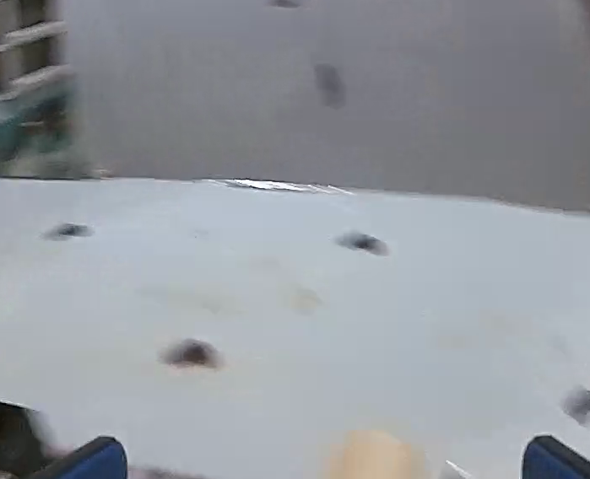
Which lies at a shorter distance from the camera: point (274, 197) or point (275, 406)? Point (275, 406)
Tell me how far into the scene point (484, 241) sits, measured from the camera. 47.3 cm
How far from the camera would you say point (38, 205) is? 58.9 cm
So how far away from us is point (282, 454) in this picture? 29.8 cm
